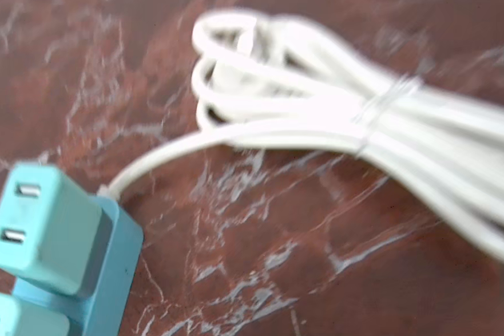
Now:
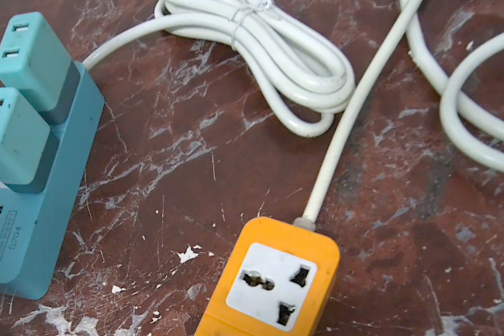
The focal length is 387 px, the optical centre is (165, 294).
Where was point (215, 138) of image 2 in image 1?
[292, 284]
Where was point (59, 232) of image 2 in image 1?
out of view
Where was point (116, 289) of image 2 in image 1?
out of view
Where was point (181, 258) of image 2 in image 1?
out of view
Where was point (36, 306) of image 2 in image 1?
out of view
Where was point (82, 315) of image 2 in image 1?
out of view
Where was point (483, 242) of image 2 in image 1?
out of view
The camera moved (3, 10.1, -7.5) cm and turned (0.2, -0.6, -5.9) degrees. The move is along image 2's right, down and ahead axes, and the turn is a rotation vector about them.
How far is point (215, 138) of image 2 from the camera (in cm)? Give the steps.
In image 1: (292, 284)
Lens distortion: small, but non-square pixels can throw off triangulation
Estimated depth: about 26.0 cm
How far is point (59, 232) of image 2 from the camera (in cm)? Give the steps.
In image 1: out of view, so can't triangulate
Estimated depth: about 27.0 cm
